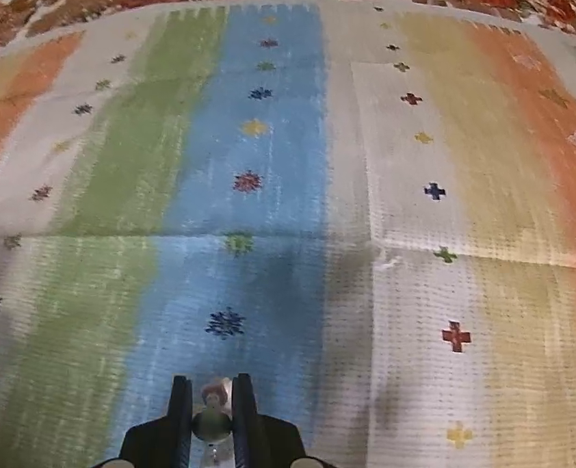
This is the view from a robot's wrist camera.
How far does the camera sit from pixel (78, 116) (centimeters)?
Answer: 40.6 cm
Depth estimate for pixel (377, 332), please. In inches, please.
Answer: 9.7 in
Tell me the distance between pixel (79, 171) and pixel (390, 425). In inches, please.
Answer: 13.0 in
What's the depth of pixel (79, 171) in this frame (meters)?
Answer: 0.352 m
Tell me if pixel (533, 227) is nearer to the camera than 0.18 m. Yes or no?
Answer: no
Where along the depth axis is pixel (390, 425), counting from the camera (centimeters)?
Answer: 21.2 cm
